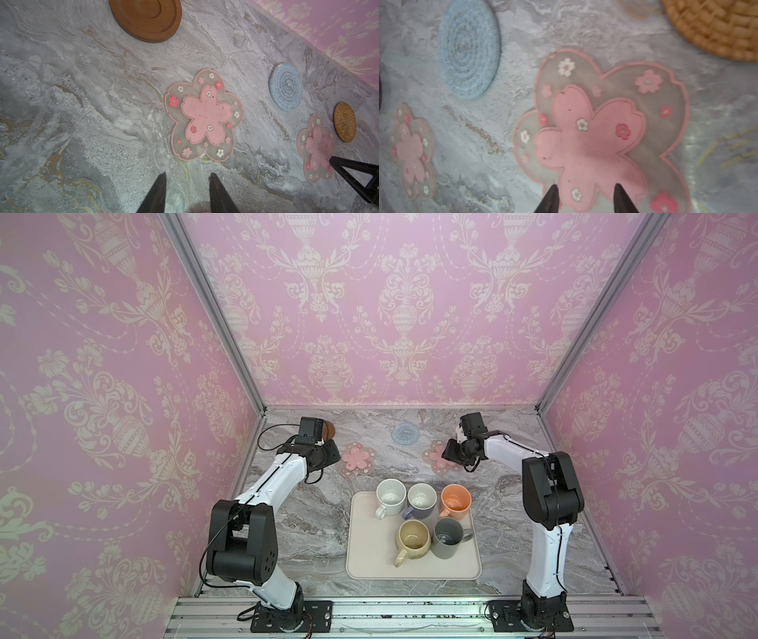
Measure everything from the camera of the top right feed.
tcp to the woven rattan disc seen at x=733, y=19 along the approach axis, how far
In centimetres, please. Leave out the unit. 2.5
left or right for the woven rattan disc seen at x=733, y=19 right
